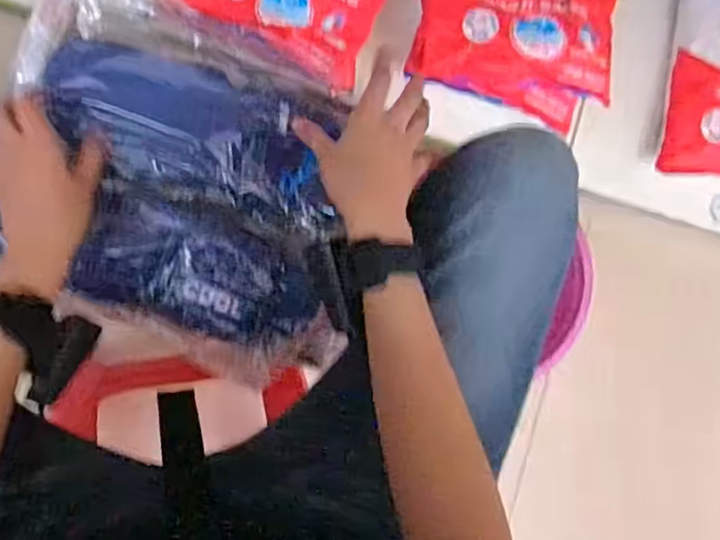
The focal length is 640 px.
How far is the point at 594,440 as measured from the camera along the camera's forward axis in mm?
1694

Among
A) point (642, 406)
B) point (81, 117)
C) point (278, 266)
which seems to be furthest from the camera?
point (642, 406)

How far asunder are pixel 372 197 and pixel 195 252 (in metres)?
0.17

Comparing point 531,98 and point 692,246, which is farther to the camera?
point 692,246

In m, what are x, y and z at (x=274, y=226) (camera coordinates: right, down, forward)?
(-0.077, -0.039, 0.549)

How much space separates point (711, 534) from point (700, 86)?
4.182ft

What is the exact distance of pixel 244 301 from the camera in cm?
54.5

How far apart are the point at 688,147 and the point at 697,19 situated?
0.17 metres

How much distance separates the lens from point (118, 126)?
0.50 metres

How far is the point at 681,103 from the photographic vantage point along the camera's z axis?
939 millimetres

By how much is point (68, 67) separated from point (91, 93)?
0.093 ft

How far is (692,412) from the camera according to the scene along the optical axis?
1.61 metres

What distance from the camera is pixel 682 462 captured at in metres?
1.65

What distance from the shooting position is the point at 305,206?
55.5 centimetres

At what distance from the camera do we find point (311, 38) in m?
0.74

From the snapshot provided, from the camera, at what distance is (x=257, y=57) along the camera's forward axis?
58.0 centimetres

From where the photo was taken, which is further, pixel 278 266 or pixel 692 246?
pixel 692 246

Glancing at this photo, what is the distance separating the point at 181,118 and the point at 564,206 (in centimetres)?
31.7

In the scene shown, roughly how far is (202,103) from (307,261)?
16.1 centimetres

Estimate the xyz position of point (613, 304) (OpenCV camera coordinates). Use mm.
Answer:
(540, 69, 1501)

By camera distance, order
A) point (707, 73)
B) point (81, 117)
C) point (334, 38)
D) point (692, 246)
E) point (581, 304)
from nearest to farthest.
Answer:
1. point (81, 117)
2. point (334, 38)
3. point (707, 73)
4. point (581, 304)
5. point (692, 246)

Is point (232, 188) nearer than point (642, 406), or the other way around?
point (232, 188)

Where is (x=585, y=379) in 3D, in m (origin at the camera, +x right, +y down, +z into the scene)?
(0.536, 0.261, 1.686)
